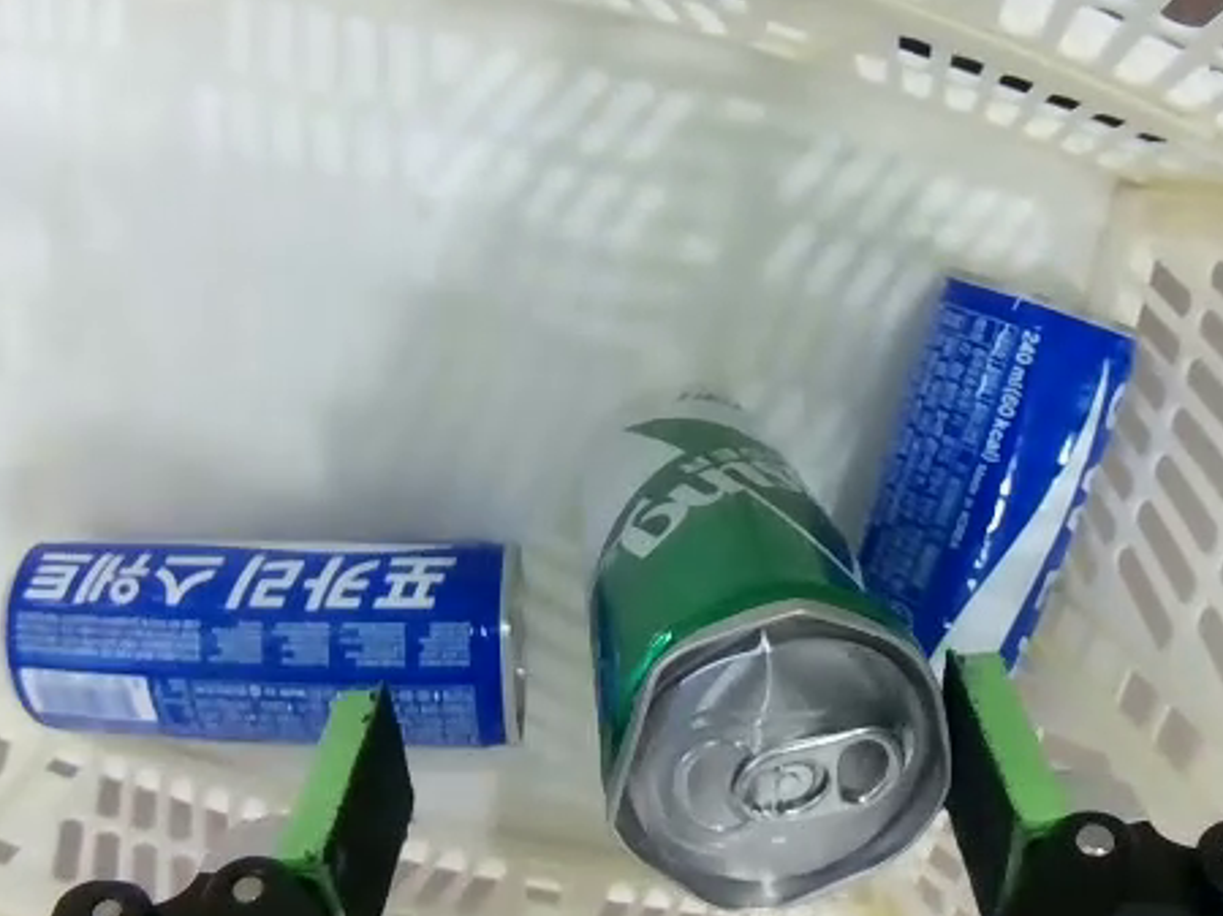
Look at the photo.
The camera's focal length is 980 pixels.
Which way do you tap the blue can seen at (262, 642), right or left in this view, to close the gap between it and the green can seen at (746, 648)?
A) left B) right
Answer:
B) right
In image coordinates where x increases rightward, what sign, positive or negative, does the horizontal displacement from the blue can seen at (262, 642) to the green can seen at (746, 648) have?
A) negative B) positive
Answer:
B) positive
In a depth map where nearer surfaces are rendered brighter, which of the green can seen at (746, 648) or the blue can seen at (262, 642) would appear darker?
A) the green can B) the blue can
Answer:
B) the blue can
